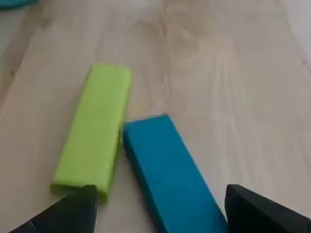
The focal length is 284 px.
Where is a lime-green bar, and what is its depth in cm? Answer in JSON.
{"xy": [94, 133], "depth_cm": 12.9}
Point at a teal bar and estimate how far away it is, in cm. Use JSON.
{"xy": [176, 198], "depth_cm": 11.2}
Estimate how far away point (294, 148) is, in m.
0.146
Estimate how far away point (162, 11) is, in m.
0.219
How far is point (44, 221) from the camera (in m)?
0.075
